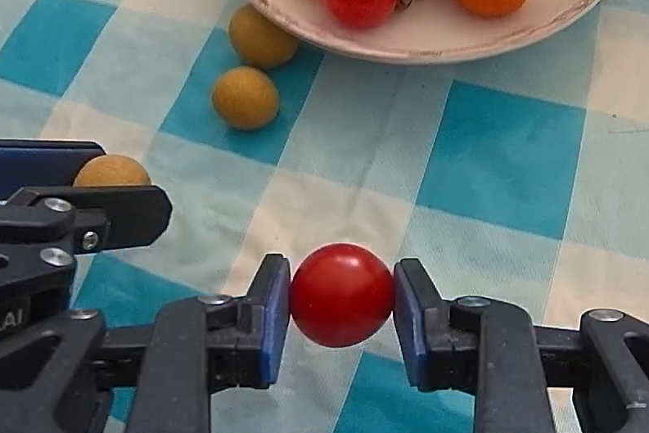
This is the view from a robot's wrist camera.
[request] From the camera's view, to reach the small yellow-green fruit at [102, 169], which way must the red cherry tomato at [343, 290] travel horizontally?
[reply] Left.
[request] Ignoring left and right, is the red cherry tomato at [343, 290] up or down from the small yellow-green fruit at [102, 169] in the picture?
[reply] Down.
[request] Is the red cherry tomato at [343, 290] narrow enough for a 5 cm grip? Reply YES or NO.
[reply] YES.
